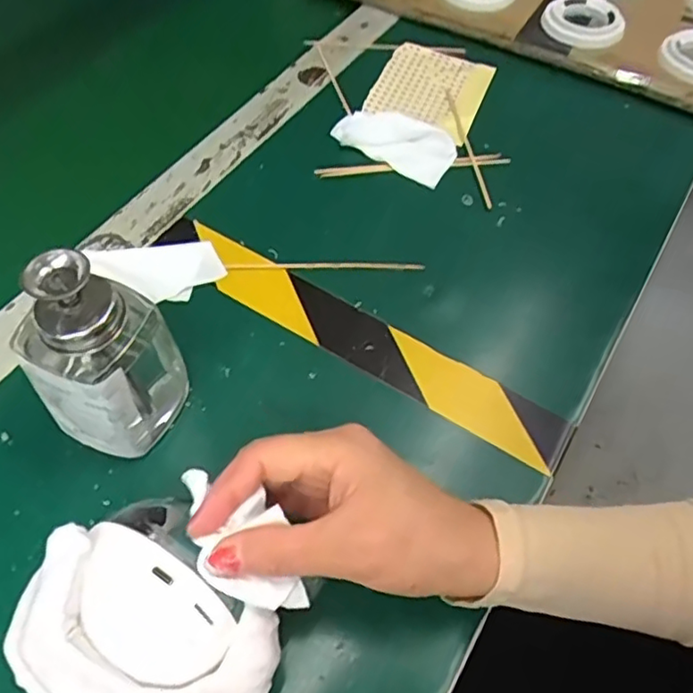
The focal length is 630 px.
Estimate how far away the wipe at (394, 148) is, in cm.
48.8
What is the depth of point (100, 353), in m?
0.286
